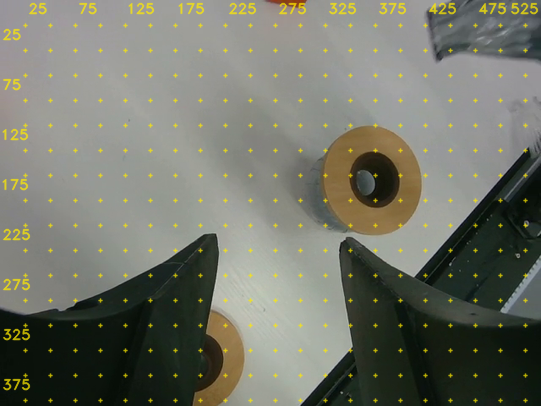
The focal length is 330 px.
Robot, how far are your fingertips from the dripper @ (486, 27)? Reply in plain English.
The fingertips are 17.5 cm from the dripper @ (486, 27).
